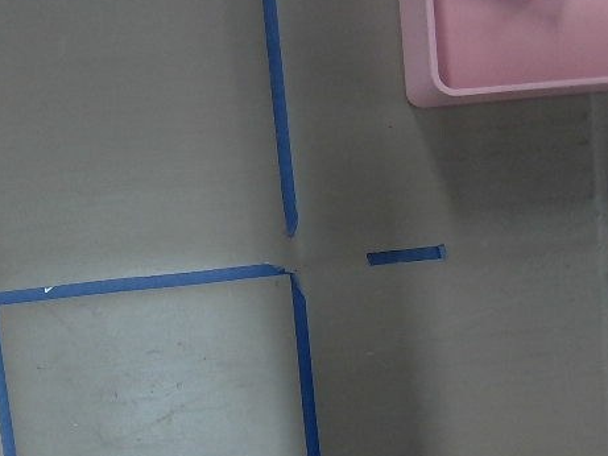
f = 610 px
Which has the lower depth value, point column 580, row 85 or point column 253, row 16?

point column 580, row 85

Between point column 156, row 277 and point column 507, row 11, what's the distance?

approx. 33.5 cm

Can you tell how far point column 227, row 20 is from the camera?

approx. 46.2 cm

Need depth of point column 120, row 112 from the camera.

approx. 46.0 cm

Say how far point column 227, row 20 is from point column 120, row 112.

approx. 10.6 cm

